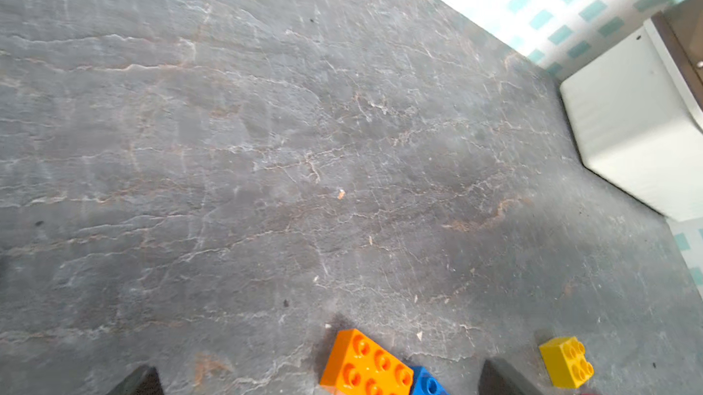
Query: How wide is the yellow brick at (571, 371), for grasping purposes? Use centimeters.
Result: 3.6 centimeters.
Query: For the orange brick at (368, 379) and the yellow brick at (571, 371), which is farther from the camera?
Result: The yellow brick.
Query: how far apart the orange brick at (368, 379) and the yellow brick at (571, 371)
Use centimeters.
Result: 21.3 centimeters.
